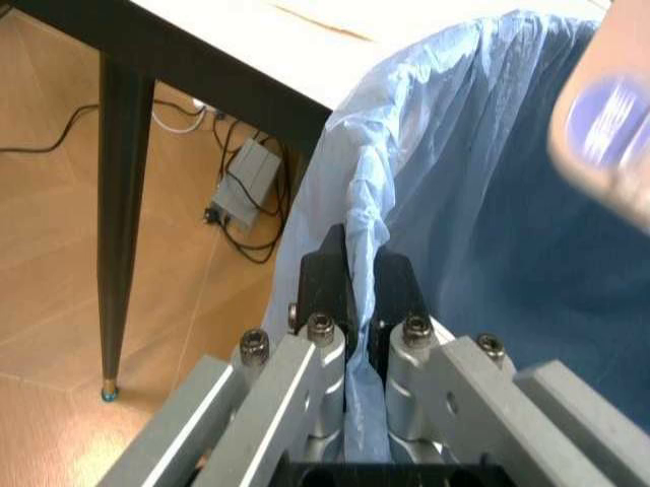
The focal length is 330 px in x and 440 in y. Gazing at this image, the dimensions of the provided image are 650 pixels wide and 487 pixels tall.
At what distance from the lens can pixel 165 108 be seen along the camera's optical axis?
3.660 ft

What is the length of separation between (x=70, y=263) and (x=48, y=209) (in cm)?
13.6

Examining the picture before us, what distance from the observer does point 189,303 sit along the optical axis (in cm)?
88.3

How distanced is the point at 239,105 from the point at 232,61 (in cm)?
3.0

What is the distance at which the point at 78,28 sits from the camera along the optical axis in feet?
0.718

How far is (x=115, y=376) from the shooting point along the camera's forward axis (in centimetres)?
68.0

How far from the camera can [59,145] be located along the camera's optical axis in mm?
929

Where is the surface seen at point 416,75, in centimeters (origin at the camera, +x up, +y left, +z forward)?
(5.2, -3.8, 13.4)

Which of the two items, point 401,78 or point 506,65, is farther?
point 506,65

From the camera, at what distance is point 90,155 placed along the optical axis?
0.951m

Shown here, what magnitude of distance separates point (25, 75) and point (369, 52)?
1.196 metres

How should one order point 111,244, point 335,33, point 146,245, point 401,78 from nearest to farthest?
point 401,78 < point 335,33 < point 111,244 < point 146,245

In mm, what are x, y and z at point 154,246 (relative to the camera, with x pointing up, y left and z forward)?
(-5, 468, 913)

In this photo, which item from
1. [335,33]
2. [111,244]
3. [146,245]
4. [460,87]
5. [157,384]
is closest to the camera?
[460,87]

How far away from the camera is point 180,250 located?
937 millimetres

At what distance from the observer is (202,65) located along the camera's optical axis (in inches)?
8.57

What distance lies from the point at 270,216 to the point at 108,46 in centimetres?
87.2

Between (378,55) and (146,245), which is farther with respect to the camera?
(146,245)

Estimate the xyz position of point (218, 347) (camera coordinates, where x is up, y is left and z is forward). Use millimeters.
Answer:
(-204, 272, 861)

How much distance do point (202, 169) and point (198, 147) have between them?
7.3 cm

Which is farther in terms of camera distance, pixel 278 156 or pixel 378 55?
pixel 278 156

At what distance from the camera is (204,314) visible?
0.888 metres

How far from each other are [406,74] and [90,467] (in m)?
0.846
